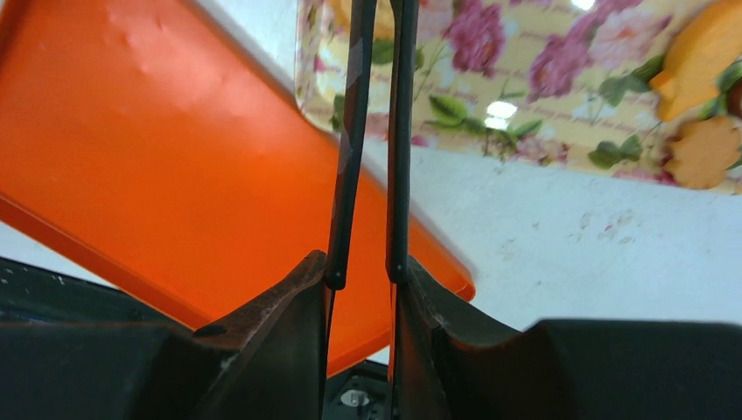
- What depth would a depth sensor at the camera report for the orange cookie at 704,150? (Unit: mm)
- 216mm.
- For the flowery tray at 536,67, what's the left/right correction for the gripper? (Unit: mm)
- Right by 94mm.
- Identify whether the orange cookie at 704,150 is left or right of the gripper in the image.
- Right.
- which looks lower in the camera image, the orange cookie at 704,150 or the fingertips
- The fingertips.
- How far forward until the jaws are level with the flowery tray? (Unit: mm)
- 107mm.
